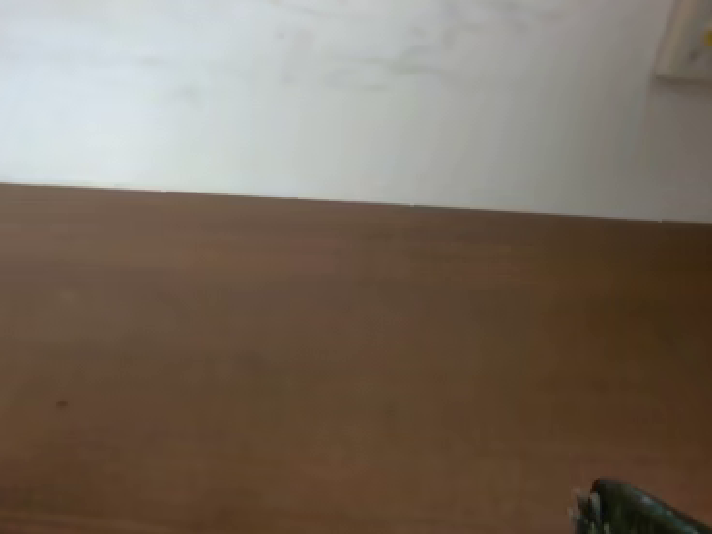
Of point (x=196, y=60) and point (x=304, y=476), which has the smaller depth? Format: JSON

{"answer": "point (x=304, y=476)"}

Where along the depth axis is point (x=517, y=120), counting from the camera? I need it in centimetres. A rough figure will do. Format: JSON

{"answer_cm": 61}

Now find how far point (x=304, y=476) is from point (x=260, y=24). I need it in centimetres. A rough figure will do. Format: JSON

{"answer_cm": 39}

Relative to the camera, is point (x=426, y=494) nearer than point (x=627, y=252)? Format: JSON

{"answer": true}

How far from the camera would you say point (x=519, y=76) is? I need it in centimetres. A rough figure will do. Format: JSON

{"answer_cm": 59}

